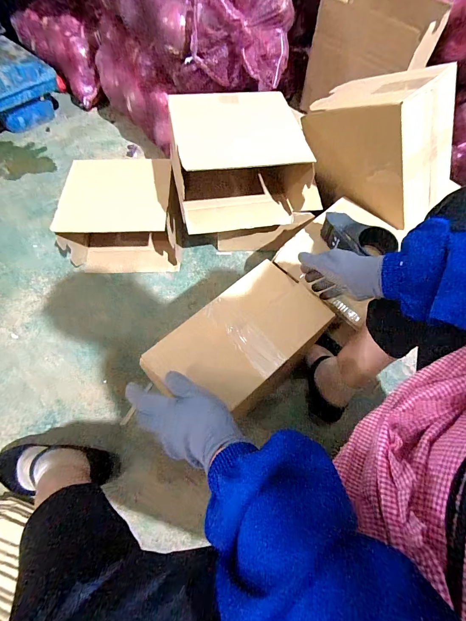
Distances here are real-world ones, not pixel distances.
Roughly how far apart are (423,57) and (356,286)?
68.2 cm

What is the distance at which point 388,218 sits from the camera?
687mm

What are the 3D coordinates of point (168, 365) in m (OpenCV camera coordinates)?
(-0.089, 0.076, 0.405)

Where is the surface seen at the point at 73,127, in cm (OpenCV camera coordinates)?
(-62.6, -71.7, 115.3)

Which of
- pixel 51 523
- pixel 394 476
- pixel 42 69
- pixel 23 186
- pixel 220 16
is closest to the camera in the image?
pixel 394 476

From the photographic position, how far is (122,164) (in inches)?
30.65

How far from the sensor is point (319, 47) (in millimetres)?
779

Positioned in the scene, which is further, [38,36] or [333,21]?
[38,36]

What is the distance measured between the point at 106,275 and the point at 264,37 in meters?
0.68

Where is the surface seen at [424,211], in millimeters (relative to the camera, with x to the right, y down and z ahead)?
(423, -220, 649)

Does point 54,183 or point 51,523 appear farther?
point 54,183

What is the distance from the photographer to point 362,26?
0.73m

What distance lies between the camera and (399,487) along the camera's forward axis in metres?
0.26

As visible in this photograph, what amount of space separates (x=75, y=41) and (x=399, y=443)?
1577 millimetres

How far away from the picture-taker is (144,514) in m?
0.54

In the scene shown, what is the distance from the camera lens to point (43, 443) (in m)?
0.59

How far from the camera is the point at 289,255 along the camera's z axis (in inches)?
25.72

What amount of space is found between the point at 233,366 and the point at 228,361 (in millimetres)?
11

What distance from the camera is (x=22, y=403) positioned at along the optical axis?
627 mm

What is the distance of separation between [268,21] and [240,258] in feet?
1.80

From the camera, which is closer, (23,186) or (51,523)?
(51,523)

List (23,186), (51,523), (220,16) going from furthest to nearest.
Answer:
(23,186) > (220,16) > (51,523)

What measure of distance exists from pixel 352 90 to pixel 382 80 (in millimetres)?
60
